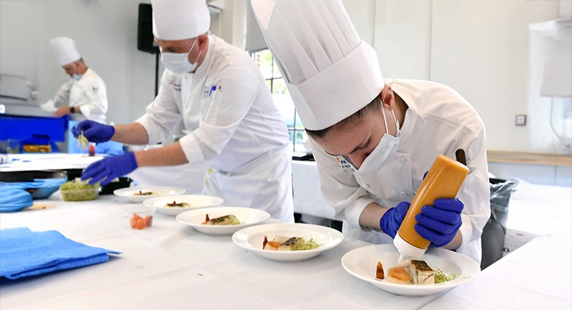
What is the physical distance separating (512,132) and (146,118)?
3378mm

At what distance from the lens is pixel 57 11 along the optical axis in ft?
14.1

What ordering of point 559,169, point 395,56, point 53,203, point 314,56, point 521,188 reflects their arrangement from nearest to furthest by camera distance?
1. point 314,56
2. point 53,203
3. point 521,188
4. point 559,169
5. point 395,56

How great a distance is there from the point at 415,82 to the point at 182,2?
1.42 metres

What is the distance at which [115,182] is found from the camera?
213cm

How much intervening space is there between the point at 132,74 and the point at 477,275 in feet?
17.6

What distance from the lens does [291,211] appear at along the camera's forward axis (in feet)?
7.81

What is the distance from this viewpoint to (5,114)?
4.07 metres

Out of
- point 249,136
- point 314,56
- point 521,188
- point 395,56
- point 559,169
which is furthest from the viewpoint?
point 395,56

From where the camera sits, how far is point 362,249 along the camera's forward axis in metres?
1.03

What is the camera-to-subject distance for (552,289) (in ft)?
2.92

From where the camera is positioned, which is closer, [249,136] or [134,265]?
[134,265]

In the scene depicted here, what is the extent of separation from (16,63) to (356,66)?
4.53 metres

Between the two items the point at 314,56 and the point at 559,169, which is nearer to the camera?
the point at 314,56

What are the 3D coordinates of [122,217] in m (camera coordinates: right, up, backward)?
(-0.69, -0.26, -1.55)

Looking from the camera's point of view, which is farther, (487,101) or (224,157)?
(487,101)

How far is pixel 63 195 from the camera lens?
1851 mm

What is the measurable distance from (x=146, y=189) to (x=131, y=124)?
22.7 inches

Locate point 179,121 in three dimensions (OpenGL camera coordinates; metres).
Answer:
(-0.77, 0.24, -2.65)

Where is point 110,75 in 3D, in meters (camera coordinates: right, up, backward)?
(-2.40, 1.08, -5.04)

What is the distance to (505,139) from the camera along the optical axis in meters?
3.68

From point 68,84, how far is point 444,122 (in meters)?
4.69

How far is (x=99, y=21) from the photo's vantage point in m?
4.82
